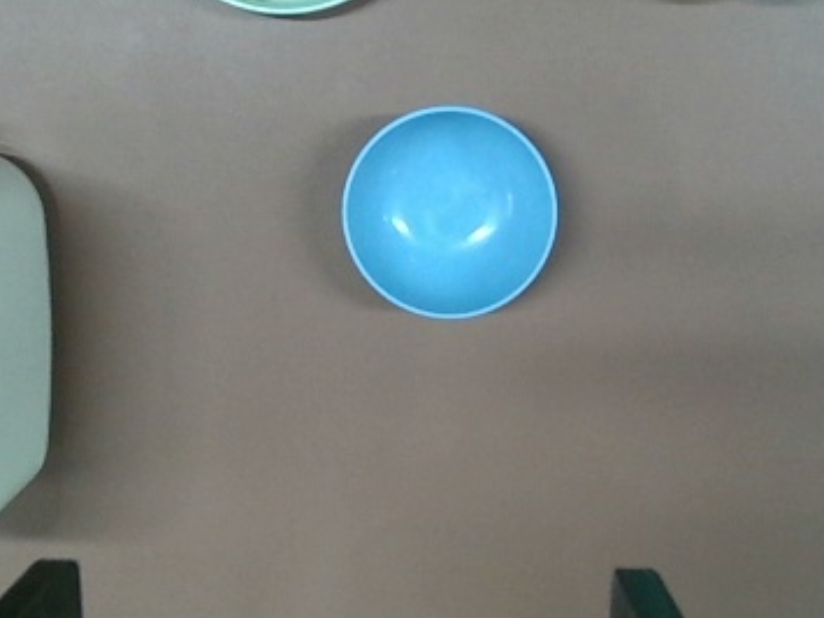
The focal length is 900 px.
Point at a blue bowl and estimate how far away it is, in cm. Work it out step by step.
Position in the image: (451, 191)
Edge pixels: (344, 212), (555, 212)
Apparent size = 555 − 344 = 211 px
Physical size ≈ 13.7 cm
Depth = focal length × physical size / apparent size = 900 × 13.7 / 211 = 58.4 cm
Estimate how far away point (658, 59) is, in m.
0.596
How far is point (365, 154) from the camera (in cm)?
57.7
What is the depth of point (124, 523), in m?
0.681
